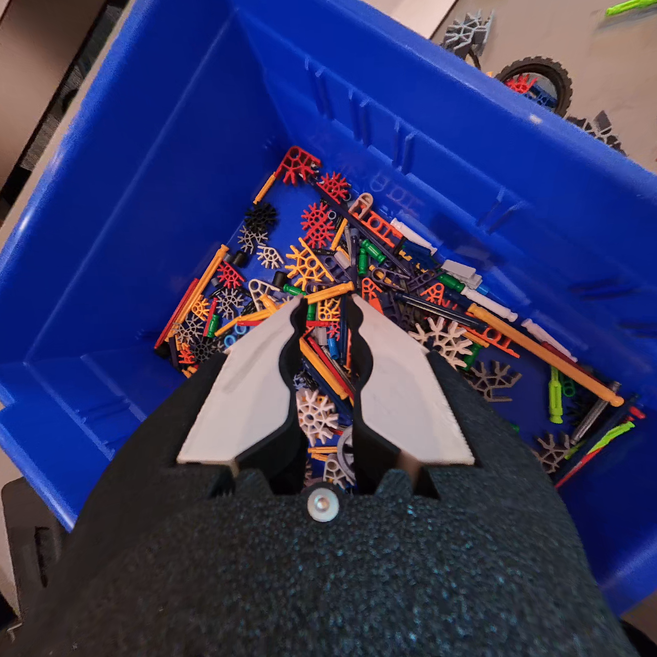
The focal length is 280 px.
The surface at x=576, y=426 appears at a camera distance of 15.7 cm.
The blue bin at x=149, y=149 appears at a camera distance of 12.6 cm.
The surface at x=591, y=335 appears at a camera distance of 13.0 cm.
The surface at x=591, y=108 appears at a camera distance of 15.5 cm.
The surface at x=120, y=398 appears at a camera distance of 16.5 cm.
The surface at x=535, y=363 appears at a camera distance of 16.3 cm.
